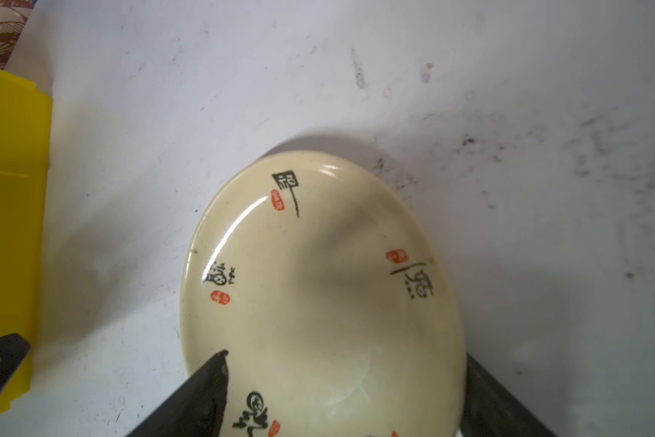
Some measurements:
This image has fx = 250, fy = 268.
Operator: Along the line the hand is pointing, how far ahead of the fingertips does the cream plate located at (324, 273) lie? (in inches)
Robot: Around 1.3 inches to go.
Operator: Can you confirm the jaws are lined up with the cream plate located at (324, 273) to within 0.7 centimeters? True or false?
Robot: False.
